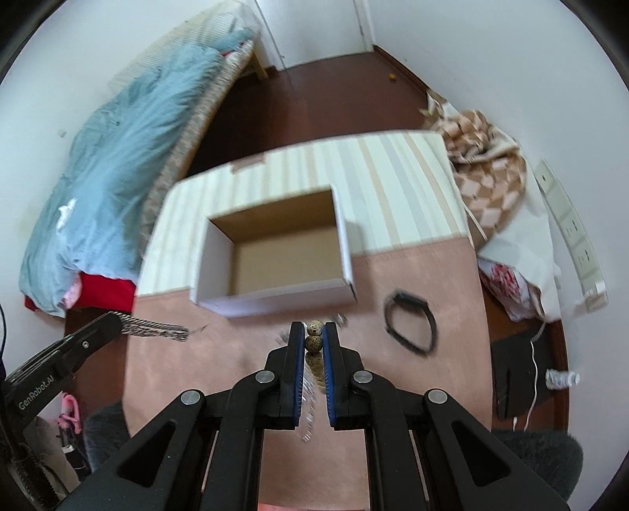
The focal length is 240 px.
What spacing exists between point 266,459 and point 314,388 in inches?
4.61

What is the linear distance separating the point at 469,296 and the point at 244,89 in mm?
2322

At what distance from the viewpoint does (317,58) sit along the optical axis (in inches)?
64.77

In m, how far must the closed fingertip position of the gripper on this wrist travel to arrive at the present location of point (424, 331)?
0.173

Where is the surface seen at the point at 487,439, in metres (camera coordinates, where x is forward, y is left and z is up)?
(0.042, -0.049, -0.049)

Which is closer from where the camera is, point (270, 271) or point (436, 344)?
point (436, 344)

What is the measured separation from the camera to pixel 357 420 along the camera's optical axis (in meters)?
0.066

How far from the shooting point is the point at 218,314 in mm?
322

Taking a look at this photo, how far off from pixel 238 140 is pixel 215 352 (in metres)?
1.362

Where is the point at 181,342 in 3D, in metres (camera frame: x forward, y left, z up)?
(0.318, 0.200, -0.114)

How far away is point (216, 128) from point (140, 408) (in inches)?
68.71

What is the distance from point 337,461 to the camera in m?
0.208

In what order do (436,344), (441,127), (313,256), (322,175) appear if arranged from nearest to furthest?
(436,344), (313,256), (322,175), (441,127)

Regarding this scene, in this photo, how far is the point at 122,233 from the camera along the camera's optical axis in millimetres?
405

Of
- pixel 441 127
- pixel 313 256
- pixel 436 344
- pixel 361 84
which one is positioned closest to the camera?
pixel 436 344

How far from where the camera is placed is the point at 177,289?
360mm

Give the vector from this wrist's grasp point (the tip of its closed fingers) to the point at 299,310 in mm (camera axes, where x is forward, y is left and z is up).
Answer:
(166, 18, -16)

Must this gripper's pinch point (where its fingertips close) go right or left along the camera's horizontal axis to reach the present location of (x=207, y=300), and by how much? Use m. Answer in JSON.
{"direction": "left", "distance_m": 0.118}

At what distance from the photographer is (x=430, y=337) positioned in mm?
241

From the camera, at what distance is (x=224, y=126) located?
1.429 m

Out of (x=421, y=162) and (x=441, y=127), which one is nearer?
(x=421, y=162)

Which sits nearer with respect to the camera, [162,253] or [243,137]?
[162,253]

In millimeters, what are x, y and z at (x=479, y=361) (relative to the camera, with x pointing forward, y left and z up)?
(212, -189, -106)

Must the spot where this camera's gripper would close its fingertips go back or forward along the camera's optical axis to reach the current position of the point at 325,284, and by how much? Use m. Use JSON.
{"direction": "forward", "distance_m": 0.095}

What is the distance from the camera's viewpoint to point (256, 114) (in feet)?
4.529

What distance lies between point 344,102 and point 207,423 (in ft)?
5.091

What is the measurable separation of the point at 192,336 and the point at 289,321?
0.515 ft
